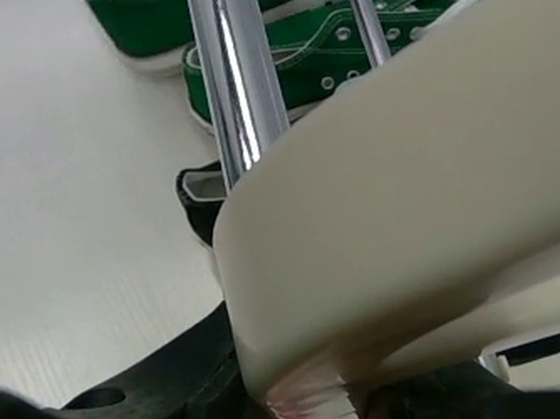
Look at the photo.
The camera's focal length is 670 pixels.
Prompt: distance from camera to the spot at pixel <381, 114>, in centimeters? Tell me briefly.
Response: Looks like 6.8 cm.

Prompt: Give me the range from the camera to the spot at pixel <299, 62>. (in centimeters) Tell me briefly.
Response: Around 39.4 cm.

Prompt: Where along the depth axis is the spot at pixel <82, 101>, counting from the camera, in centimeters? Tell me briefly.
Response: Around 50.7 cm.

Prompt: Work out which of the spot at pixel <181, 240> and the spot at pixel <423, 81> is closer to the camera. Answer in a sentence.
Response: The nearer one is the spot at pixel <423, 81>.

Prompt: From the camera, how far is the spot at pixel <378, 103>, in centimeters? Answer in a sentence.
Response: The depth is 6.8 cm.

Prompt: Please estimate how far the spot at pixel <82, 101> lies from the spot at pixel <300, 262>. (in centimeters) Answer in a sentence.
Response: I get 46.6 cm.

